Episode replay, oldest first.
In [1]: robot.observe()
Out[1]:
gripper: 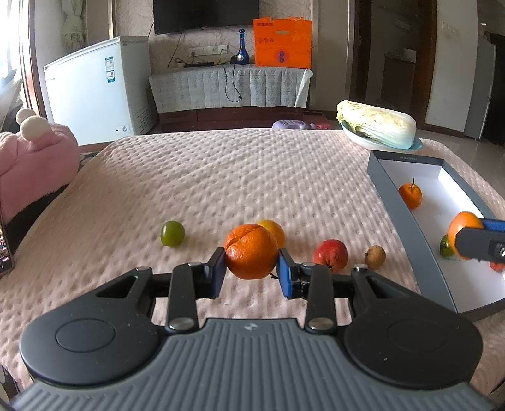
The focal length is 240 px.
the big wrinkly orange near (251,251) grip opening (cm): 3
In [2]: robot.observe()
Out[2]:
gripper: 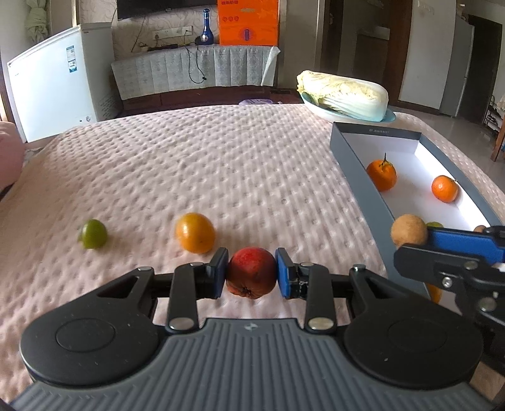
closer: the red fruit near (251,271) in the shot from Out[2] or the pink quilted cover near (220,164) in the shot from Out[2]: red fruit
